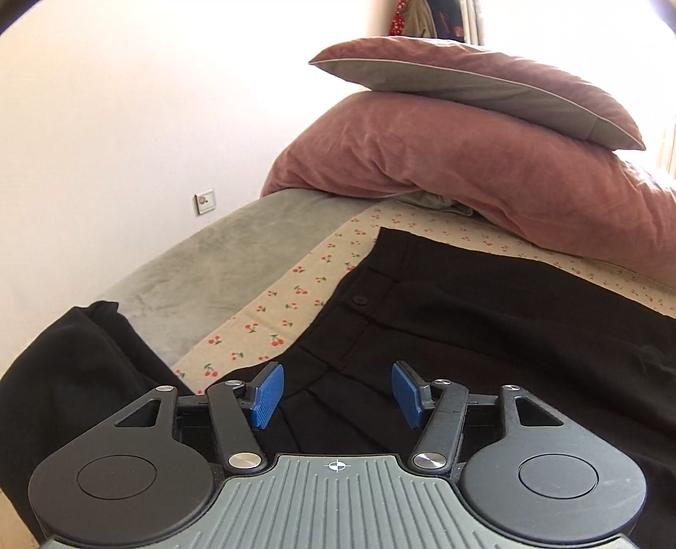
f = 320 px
> Answer this for the image: the point at (337, 35) closer to the camera than the point at (320, 185)?
no
> What's the distance to the point at (154, 88) from the camera position, in m? Just the number.
0.763
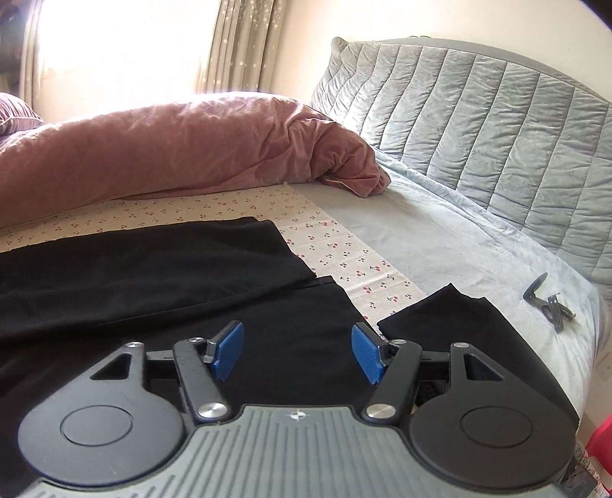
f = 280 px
> Answer this for the image: the point at (329, 149) closer to the camera than the point at (399, 140)?
yes
> What's the distance to the point at (116, 157) from the camera position, in m? Just the number.
0.428
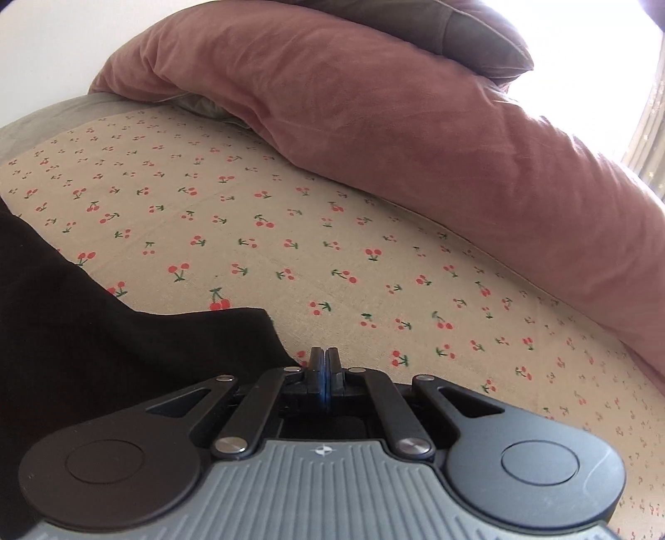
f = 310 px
> Answer this for the image: the point at (510, 337) closer to the camera than the point at (96, 273)?
no
> What's the distance to the point at (133, 134) from the camera position, in m? Just the number.
0.300
